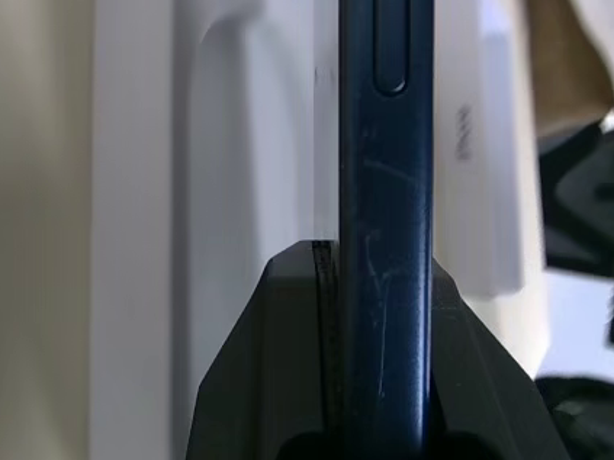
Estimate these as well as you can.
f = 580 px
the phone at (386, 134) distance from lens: 2.4 inches
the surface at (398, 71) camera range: 2.4 inches
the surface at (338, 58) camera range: 2.4 inches
